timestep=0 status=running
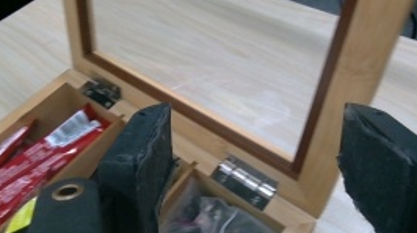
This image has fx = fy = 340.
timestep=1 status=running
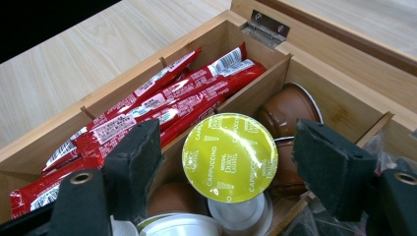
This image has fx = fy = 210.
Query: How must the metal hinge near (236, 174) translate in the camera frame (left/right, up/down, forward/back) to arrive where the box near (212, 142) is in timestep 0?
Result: 1.5 centimetres to the left, 1.9 centimetres up and 0.6 centimetres forward
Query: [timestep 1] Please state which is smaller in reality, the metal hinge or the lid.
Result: the metal hinge
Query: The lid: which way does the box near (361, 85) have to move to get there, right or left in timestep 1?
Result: left
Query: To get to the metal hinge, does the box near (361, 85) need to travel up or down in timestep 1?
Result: up
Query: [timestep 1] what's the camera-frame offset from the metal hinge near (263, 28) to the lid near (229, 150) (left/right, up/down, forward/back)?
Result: 3.3 centimetres to the left, 9.0 centimetres down and 5.4 centimetres back
